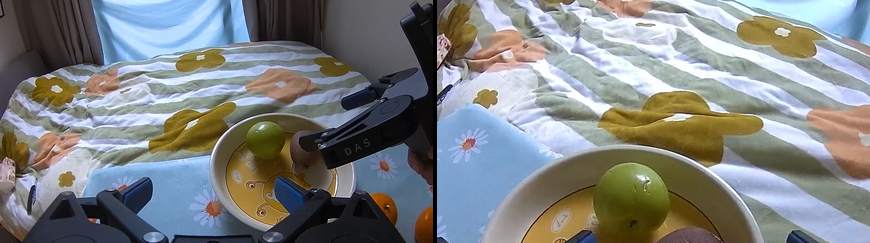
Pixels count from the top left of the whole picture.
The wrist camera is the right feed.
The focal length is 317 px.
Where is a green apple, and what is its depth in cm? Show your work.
Pixel: (631, 205)
Edges: (592, 199), (669, 199)
Size in pixels = 669 - 592 = 77 px
Physical size ≈ 5.4 cm
Distance = focal length × physical size / size in pixels = 317 × 5.4 / 77 = 22.2 cm
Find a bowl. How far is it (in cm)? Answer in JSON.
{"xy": [749, 222], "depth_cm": 21.5}
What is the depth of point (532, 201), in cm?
23.1
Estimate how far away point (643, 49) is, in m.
0.824
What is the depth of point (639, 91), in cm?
70.2
